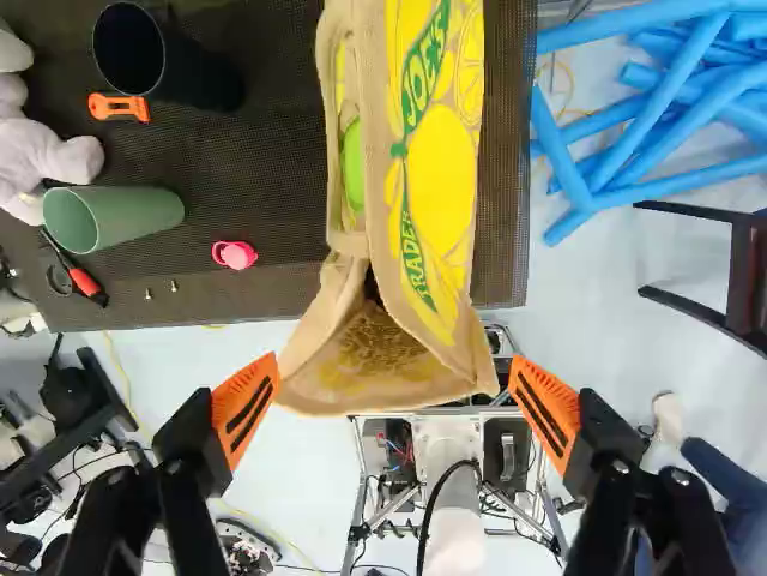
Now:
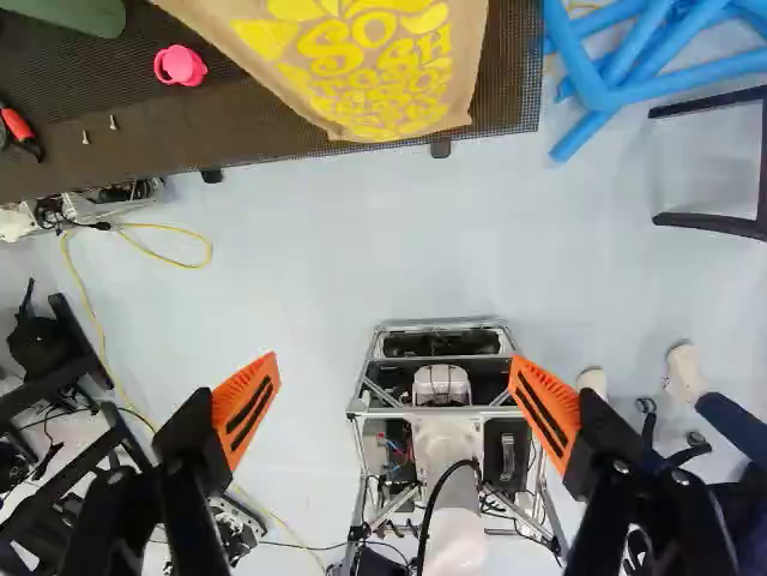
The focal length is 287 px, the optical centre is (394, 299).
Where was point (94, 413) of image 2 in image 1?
[119, 451]
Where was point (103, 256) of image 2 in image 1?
hidden
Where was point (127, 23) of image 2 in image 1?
[187, 216]
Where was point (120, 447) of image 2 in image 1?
hidden
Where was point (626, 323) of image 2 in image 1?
[614, 377]
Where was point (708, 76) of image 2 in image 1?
[686, 184]
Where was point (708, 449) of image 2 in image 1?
hidden
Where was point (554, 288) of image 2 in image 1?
[548, 348]
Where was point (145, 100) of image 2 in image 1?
[203, 271]
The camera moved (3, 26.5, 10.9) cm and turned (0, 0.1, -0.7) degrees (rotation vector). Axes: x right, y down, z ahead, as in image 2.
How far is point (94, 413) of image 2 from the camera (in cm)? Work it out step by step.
Same point in image 1: (119, 451)
Lens distortion: too large to triangulate
Depth ~ 166.2 cm
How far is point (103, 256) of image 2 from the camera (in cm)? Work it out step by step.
Same point in image 1: hidden, so can't triangulate
Depth ~ 130.9 cm
